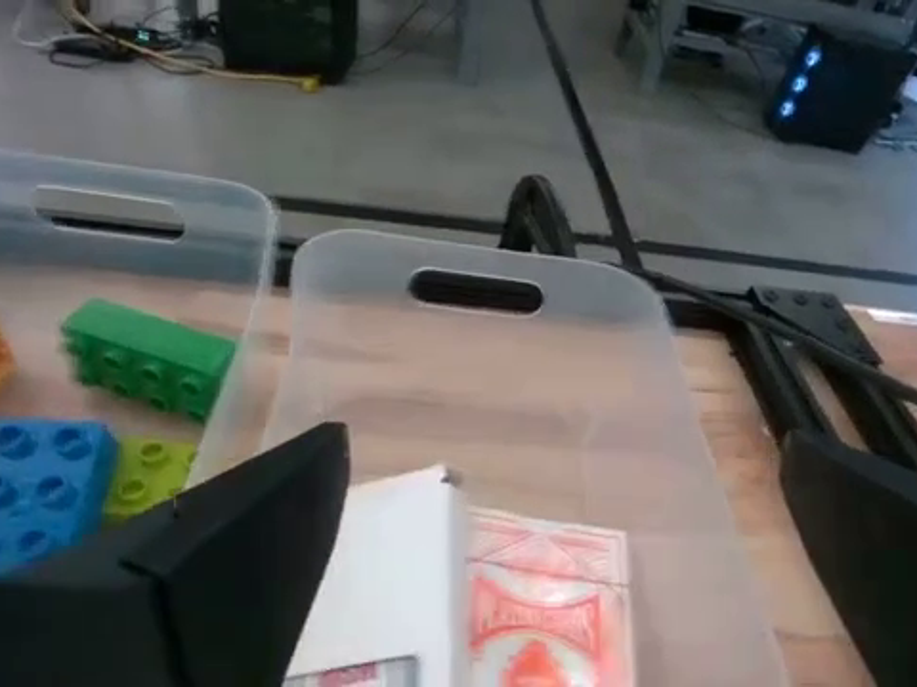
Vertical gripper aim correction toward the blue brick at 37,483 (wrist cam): down
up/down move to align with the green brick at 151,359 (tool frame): 3.3 centimetres down
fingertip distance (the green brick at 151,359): 19.9 centimetres
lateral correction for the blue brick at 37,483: left
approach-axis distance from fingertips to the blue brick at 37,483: 6.8 centimetres
